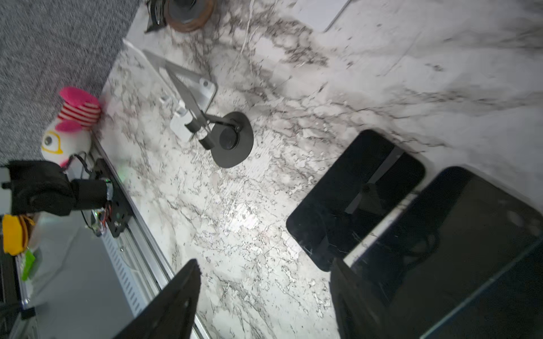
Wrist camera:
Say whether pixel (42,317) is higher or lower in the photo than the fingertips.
Lower
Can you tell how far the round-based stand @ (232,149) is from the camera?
29.7 cm
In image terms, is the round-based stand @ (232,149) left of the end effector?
Yes
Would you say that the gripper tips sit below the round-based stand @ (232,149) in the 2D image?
Yes
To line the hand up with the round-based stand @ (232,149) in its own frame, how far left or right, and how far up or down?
4.5 cm to the left and 2.8 cm down
